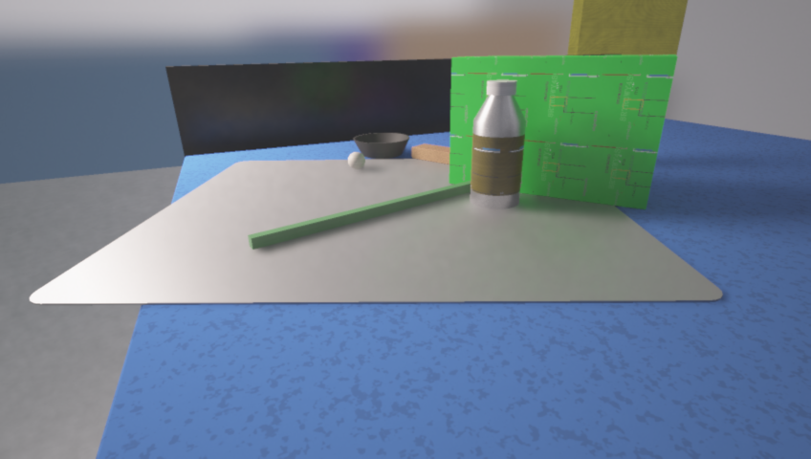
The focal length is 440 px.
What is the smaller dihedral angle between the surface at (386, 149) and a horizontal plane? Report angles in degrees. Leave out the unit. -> 63
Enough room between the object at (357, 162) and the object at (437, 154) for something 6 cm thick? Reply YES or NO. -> YES
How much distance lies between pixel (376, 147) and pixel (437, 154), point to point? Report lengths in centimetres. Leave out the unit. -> 10
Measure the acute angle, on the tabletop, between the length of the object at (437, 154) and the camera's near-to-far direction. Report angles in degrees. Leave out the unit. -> 50
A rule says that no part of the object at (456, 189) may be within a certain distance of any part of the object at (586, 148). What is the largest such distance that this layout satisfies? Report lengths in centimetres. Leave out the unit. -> 1
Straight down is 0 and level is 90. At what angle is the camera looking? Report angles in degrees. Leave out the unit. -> 67
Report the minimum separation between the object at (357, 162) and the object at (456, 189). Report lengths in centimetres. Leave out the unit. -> 16
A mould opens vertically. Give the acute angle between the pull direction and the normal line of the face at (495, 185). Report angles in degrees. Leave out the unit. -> 90
